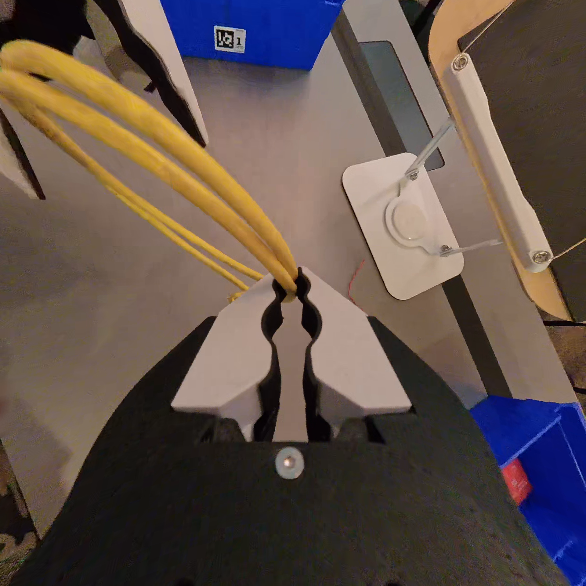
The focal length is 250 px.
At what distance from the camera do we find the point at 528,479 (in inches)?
15.49

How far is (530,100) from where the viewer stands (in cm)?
21.5

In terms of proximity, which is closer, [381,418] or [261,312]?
[381,418]

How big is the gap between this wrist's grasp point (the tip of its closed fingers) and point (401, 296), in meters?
0.281

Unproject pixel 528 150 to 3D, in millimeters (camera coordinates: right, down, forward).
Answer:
(210, -127, 220)

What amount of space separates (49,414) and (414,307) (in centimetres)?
46.9

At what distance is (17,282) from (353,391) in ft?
1.179

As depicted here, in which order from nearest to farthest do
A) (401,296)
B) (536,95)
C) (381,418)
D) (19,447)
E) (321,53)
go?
(381,418)
(536,95)
(19,447)
(401,296)
(321,53)

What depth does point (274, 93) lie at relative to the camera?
1.223 feet

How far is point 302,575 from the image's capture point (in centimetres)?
3.7

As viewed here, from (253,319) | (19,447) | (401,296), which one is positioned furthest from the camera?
(401,296)

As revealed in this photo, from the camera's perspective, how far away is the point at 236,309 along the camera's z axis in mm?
98

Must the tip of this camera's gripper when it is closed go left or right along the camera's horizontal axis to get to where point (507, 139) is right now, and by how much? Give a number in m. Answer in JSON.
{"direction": "right", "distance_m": 0.195}

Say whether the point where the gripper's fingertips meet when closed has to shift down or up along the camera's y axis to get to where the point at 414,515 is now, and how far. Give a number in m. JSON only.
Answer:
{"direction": "down", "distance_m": 0.054}

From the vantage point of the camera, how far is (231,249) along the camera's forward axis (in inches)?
12.68

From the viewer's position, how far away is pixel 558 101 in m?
0.208

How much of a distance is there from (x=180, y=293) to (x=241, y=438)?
0.273m

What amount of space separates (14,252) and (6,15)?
231 millimetres

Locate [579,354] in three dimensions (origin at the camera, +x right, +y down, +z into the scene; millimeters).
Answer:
(1752, 374, 1504)

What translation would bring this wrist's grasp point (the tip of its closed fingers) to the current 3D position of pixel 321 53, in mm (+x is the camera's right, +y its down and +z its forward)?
(47, -382, 255)

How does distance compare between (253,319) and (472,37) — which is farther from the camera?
(472,37)

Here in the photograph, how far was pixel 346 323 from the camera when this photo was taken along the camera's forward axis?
92mm

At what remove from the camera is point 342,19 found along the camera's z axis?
43.1 centimetres

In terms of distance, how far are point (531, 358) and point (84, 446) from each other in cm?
66.7

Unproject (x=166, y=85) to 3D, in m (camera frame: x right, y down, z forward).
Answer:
(-0.062, -0.101, 0.120)

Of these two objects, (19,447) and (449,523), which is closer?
(449,523)

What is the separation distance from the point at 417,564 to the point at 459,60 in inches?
13.42
